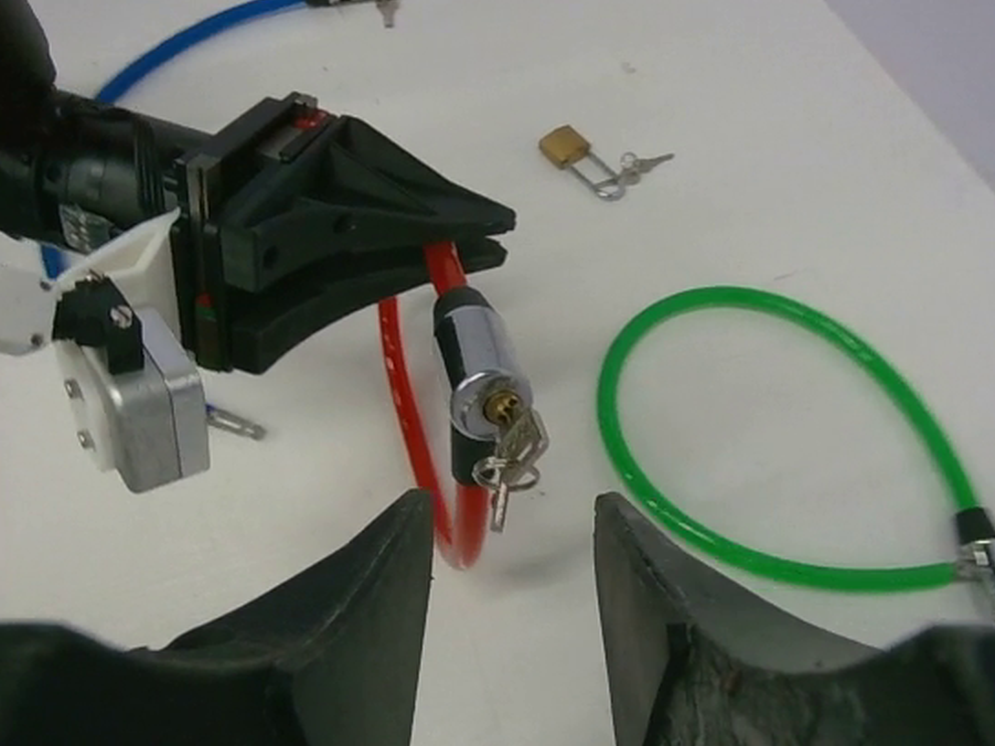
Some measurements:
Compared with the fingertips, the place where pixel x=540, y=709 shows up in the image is lower.
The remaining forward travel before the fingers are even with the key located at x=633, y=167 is 40 cm.
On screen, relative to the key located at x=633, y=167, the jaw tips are lower.
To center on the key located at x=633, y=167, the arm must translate right.
